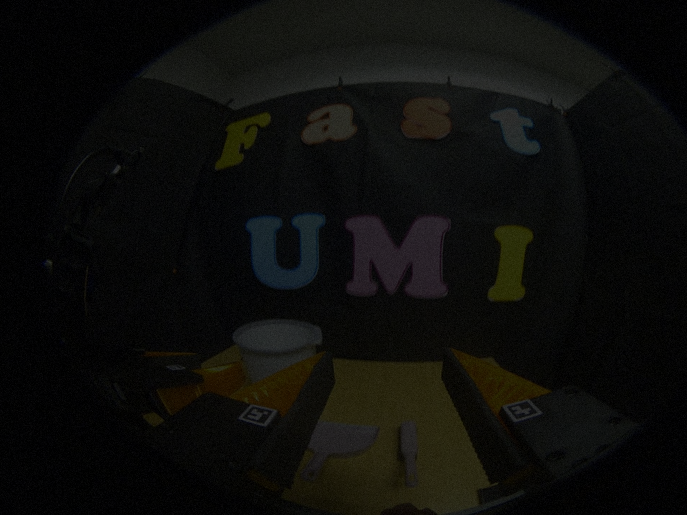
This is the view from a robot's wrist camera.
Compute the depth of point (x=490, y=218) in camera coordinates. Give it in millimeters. 494 mm from the camera.
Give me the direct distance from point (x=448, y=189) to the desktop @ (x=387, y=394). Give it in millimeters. About 626 mm, straight-line.
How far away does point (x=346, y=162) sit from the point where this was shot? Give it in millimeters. 582 mm from the camera.
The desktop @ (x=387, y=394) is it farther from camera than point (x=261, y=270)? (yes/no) No
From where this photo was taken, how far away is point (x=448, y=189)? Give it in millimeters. 519 mm from the camera.
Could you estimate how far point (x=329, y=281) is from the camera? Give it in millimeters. That's 614 mm.
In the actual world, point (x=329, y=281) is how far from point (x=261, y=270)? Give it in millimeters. Around 220 mm.
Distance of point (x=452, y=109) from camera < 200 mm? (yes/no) No
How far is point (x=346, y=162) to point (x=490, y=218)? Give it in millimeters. They're about 424 mm apart.
